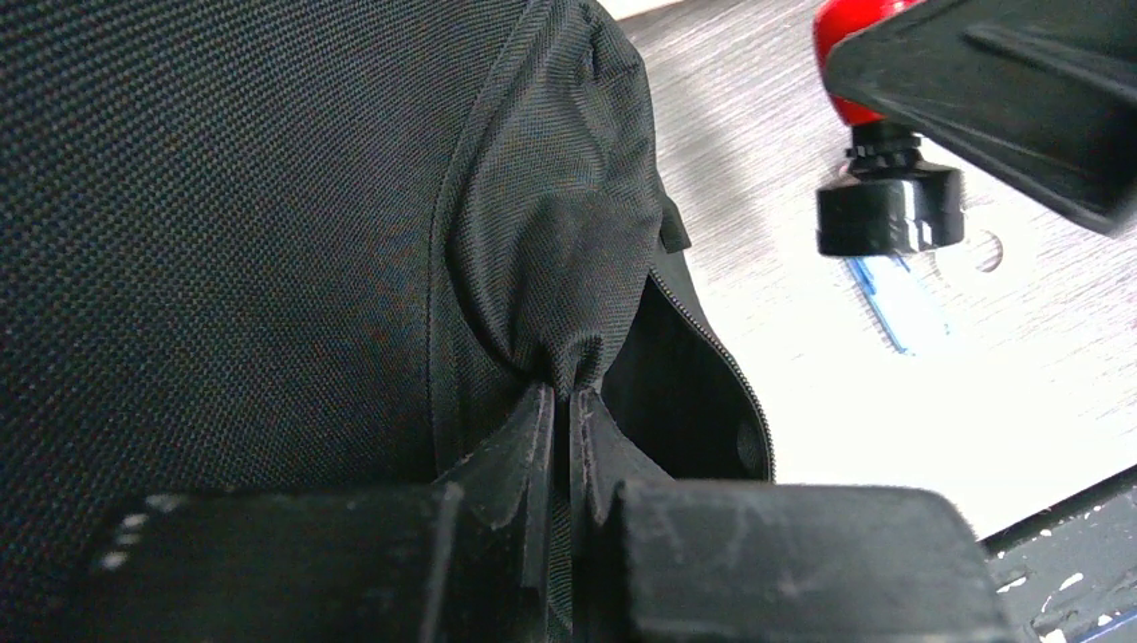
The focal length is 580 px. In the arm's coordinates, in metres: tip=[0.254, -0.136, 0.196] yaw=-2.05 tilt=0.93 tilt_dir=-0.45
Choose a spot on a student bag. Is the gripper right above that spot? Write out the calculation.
Student bag: at (270, 201)
Spot straight below the gripper: (571, 372)
Offset right in the image ≈ -0.048 m
Offset up in the image ≈ 0.037 m
Image right, in the arm's axes = (cos(yaw), sin(yaw)) = (cos(-2.05), sin(-2.05)) = (-0.461, -0.887)
Image up, in the arm's axes = (-sin(yaw), cos(yaw)) = (0.887, -0.461)
Move = offset right · image right + offset up · image up = -0.048 · (-0.461, -0.887) + 0.037 · (0.887, -0.461) = (0.055, 0.026) m
Target = tip + move = (0.254, -0.136) + (0.055, 0.026) = (0.309, -0.110) m
Length of the move = √(0.055² + 0.026²) = 0.061 m
Lined up (within 0.02 m)? 0.061 ≥ 0.02, so no
